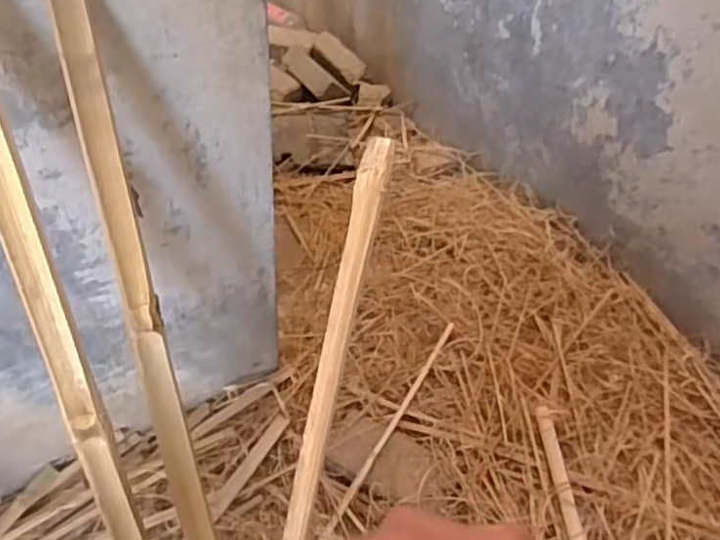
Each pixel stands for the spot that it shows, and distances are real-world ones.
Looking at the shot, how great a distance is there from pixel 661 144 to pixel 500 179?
39.4cm

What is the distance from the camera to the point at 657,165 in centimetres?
120.6

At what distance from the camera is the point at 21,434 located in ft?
3.005

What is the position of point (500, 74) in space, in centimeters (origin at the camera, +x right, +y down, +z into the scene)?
(28.6, -40.2, 143.6)

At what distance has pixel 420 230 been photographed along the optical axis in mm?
1427

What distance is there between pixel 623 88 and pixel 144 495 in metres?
1.039

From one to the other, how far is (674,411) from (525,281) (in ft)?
1.093

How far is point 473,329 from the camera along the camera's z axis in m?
1.225

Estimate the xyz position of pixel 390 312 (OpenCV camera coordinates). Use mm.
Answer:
(53, 80, 1245)

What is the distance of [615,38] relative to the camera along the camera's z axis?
46.79 inches

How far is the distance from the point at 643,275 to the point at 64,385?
105.9cm

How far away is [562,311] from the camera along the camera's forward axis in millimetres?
1261

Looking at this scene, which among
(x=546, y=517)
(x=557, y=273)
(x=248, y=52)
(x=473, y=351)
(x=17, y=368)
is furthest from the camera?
(x=557, y=273)

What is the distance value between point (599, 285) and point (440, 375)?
1.234 ft

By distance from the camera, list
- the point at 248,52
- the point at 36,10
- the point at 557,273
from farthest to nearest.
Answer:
the point at 557,273, the point at 248,52, the point at 36,10

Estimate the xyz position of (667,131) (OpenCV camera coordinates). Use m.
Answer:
(0.505, -0.226, 1.167)

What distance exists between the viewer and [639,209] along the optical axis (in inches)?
49.94

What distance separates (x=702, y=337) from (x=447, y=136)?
0.728 m

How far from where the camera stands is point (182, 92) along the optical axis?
0.717 metres

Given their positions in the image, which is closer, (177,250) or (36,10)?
(36,10)

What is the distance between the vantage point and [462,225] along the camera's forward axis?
141.2 centimetres

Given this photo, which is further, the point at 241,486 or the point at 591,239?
the point at 591,239

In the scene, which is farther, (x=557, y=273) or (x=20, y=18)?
(x=557, y=273)
